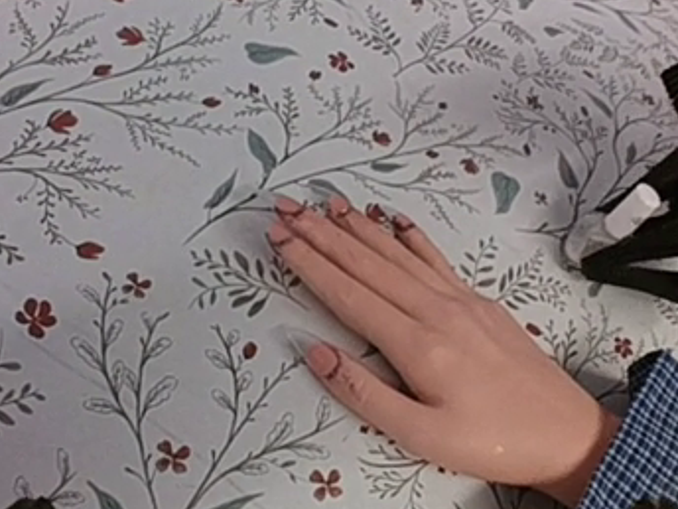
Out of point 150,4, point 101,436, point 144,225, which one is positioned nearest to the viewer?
point 101,436

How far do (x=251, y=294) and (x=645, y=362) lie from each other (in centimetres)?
18.8

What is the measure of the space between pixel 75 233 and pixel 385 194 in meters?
0.159

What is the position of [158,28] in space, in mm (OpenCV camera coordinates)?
(-104, -128, 360)

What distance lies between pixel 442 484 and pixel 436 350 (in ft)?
0.198

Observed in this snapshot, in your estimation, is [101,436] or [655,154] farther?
[655,154]

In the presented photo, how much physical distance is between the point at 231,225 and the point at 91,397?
0.105 meters

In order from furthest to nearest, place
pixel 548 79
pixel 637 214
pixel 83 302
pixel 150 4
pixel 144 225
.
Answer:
pixel 548 79, pixel 150 4, pixel 637 214, pixel 144 225, pixel 83 302

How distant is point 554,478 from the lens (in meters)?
0.267

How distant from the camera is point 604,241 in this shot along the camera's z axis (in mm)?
360

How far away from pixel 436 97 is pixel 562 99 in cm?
11.2

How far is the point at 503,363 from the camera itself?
28.1 centimetres

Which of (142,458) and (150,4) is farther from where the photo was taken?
(150,4)

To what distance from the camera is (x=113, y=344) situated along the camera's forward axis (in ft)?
0.862

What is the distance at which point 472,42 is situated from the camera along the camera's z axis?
0.454m

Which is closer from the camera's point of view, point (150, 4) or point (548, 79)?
point (150, 4)

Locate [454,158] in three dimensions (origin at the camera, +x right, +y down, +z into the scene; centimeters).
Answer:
(6.7, -5.5, 38.4)

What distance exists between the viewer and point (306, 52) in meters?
0.390

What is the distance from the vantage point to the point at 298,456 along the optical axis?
0.870 ft

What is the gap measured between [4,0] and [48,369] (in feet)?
0.727

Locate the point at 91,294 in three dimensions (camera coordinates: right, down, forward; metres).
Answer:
(-0.104, 0.018, 0.270)

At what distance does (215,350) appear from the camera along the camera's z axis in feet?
0.909

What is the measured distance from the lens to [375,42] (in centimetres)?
41.8
